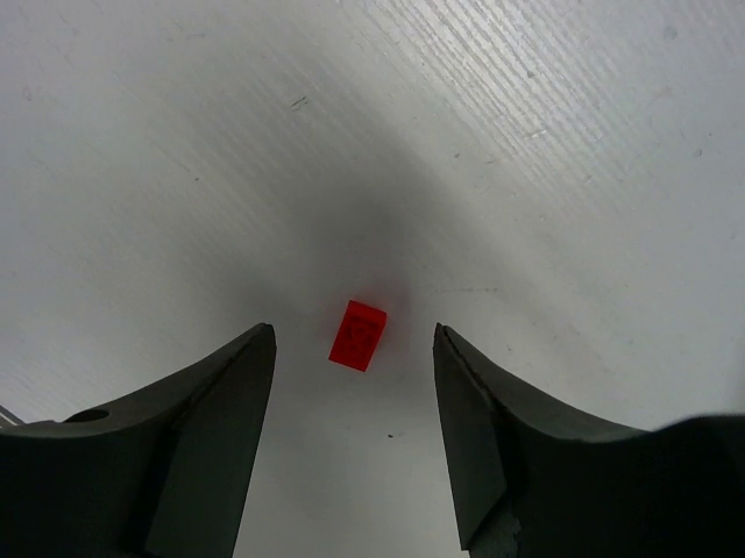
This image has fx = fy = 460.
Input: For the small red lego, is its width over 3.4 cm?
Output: Nope.
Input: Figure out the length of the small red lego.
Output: Around 2.5 cm.
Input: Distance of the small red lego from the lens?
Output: Around 17.9 cm.
